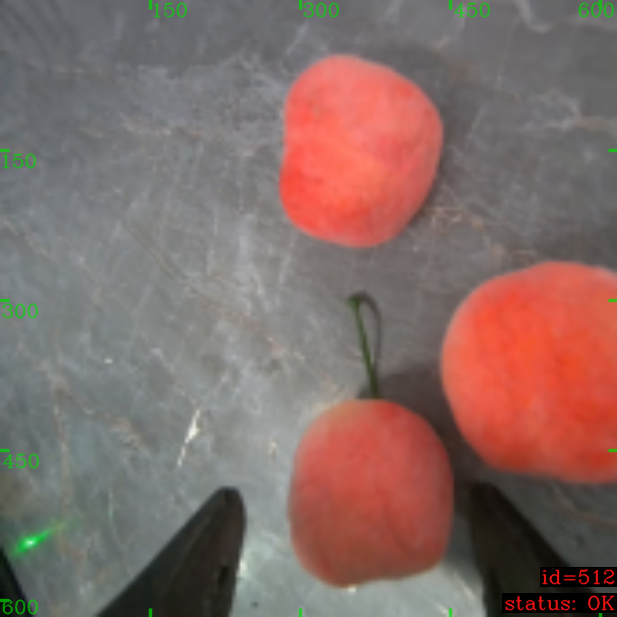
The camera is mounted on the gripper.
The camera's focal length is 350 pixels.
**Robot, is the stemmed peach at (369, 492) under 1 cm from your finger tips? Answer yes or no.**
no

